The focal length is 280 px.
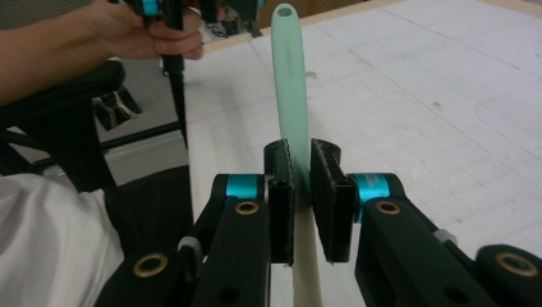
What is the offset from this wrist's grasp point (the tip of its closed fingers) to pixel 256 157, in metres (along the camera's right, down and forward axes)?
(-0.023, -0.002, 0.157)

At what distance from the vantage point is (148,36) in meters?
0.328

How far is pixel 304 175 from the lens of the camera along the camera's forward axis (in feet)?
0.332

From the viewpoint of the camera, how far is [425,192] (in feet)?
0.692

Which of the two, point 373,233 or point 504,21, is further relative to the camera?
point 504,21

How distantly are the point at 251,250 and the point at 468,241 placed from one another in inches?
7.31

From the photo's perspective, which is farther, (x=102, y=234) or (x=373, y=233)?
(x=102, y=234)

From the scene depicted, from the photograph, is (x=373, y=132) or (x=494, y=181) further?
(x=373, y=132)

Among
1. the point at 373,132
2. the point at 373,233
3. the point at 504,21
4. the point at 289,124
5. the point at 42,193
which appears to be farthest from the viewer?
the point at 504,21

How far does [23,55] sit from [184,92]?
0.606 feet

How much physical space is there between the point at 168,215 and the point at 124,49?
0.213 meters

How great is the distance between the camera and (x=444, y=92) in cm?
29.7

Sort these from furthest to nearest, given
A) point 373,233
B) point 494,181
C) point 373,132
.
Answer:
point 373,132
point 494,181
point 373,233

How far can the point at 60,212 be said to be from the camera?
0.283 meters

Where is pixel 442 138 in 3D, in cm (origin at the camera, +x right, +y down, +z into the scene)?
(15.5, -1.3, 24.8)

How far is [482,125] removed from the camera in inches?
9.93

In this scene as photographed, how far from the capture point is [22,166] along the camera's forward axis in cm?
125.9

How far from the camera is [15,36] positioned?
1.062 ft

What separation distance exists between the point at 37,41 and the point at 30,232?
0.729 ft

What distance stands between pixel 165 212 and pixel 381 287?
0.333m

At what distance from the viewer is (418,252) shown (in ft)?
0.175

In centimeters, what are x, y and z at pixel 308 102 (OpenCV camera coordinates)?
(4.4, -5.9, 32.5)

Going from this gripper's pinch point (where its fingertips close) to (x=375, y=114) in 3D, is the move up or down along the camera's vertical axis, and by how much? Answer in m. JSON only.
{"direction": "up", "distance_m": 0.047}

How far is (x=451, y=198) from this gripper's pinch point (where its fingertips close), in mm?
156

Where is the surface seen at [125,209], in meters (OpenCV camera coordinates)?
(-0.183, 0.071, 0.350)

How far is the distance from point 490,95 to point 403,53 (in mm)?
130

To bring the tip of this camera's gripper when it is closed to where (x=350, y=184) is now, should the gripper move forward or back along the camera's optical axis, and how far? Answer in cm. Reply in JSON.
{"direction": "back", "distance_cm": 3.8}
